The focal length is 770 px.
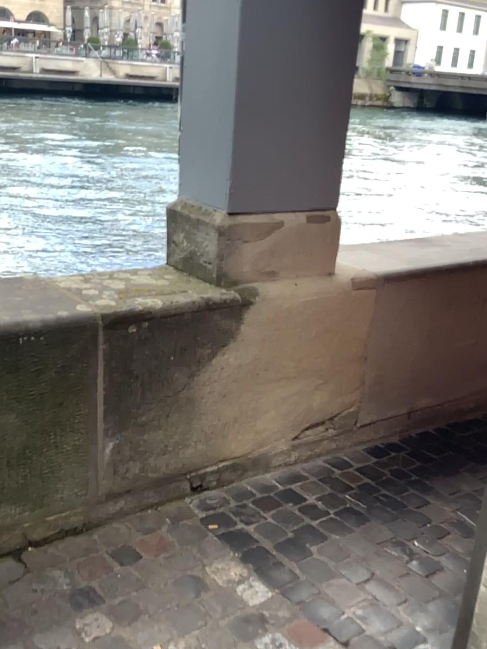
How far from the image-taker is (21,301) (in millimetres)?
2142

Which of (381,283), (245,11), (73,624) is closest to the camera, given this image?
(73,624)

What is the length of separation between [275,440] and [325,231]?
2.44 ft

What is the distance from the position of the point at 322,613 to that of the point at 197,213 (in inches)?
49.5

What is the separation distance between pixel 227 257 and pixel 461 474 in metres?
1.18

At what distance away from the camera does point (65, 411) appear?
85.9 inches

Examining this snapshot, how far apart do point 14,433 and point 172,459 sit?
556mm

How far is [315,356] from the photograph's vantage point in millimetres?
2696

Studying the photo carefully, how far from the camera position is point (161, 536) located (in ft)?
7.50

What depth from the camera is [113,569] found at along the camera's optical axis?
6.96ft

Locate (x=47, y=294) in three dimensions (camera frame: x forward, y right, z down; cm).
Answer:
(221, -56, -9)

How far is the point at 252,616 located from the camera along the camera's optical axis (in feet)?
6.45

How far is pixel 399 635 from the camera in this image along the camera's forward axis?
1.93 metres

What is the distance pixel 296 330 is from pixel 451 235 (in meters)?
1.13

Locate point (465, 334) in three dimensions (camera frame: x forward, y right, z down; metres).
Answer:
(3.18, 0.91, 0.04)

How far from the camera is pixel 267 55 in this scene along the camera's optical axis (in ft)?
7.62

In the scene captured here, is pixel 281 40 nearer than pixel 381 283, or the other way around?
pixel 281 40

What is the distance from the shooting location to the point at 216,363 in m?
2.45

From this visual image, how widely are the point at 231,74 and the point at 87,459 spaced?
1.21 m

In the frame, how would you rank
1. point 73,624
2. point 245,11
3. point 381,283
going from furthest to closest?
point 381,283 → point 245,11 → point 73,624

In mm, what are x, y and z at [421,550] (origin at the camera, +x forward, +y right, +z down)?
(2299, 538, 684)

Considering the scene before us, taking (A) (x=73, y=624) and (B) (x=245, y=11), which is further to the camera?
(B) (x=245, y=11)
